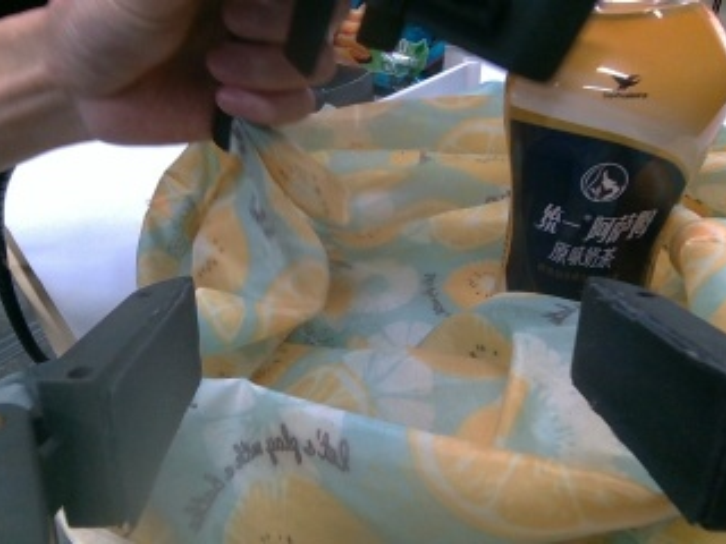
Find the depth of the point at (x=132, y=105). (in inches) Number only.
Answer: 7.8
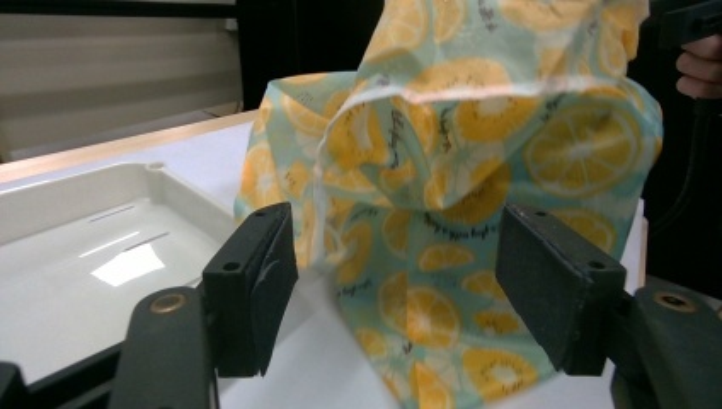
Find the depth of the point at (x=60, y=196). (in inches) Number only.
Answer: 11.3
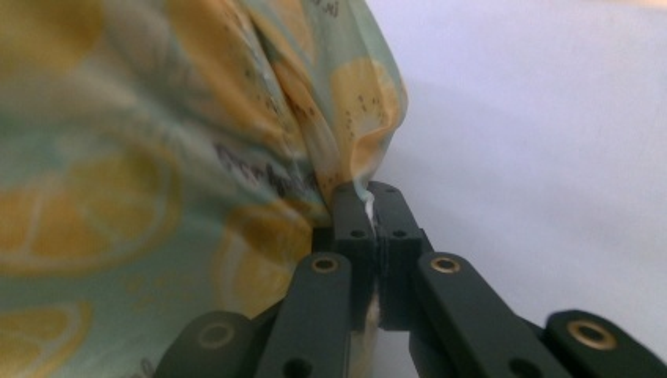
Find the depth of the point at (x=431, y=174). (in inches) Number only.
Answer: 8.0
